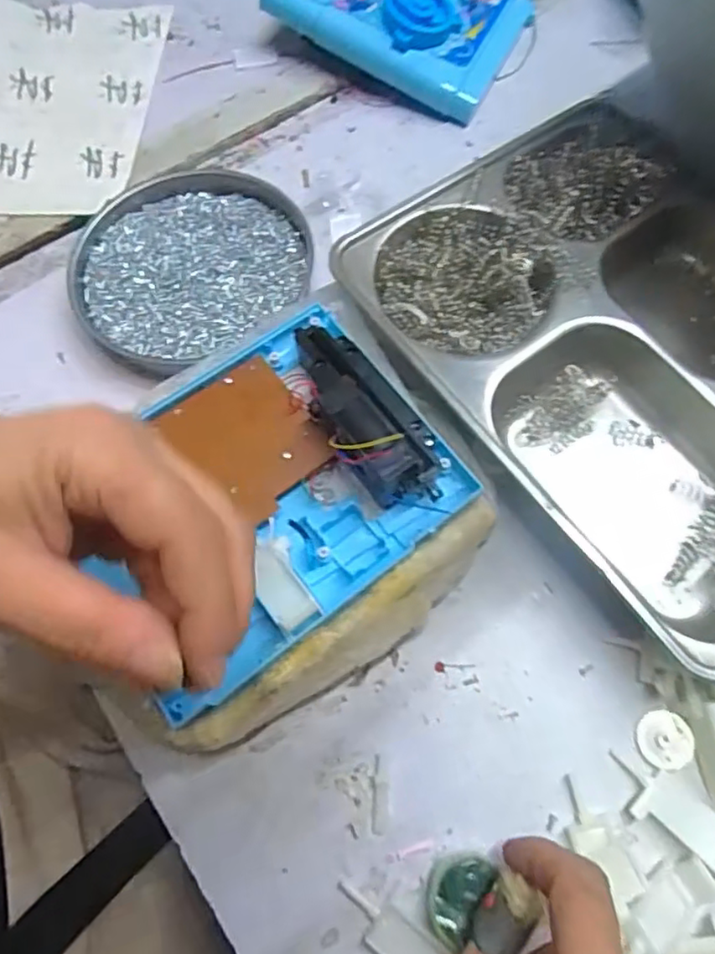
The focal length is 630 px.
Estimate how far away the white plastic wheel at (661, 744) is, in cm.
27.8
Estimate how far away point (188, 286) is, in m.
0.366
